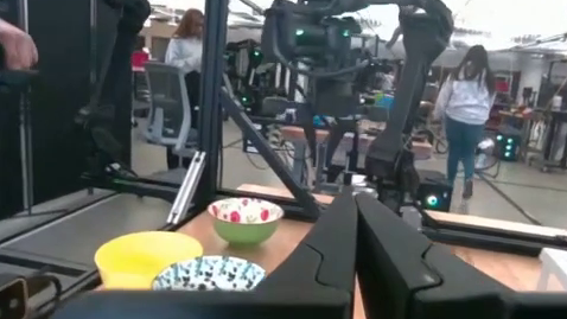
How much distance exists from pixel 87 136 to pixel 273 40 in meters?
0.55

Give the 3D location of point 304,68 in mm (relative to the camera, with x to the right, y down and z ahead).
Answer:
(30, -126, 531)

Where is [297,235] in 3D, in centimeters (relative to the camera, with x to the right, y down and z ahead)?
(2.6, 13.7, 70.3)

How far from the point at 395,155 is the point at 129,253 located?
44.3cm

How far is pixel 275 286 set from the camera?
0.189ft

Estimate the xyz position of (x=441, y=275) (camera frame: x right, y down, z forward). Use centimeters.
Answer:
(2.5, 1.9, 6.0)

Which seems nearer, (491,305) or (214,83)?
(491,305)

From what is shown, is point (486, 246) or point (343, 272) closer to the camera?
point (343, 272)

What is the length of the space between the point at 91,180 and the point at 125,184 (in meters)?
0.09

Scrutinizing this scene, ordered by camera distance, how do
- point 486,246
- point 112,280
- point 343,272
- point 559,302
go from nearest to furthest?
1. point 559,302
2. point 343,272
3. point 112,280
4. point 486,246

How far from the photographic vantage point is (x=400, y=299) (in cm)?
6.2

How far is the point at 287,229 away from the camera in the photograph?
0.73 meters

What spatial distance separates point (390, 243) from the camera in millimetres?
73

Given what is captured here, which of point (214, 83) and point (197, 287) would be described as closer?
point (197, 287)

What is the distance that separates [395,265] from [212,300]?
3.9 centimetres

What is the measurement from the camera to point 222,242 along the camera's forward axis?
66.0 cm

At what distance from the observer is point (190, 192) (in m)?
0.75

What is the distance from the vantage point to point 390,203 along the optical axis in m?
0.70

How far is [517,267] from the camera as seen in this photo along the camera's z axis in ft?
2.05

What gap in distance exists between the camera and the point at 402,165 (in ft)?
2.26

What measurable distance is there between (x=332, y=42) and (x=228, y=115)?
30.9 cm

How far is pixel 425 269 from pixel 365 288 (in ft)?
0.08

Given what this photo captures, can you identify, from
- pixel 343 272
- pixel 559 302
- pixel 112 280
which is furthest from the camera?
pixel 112 280
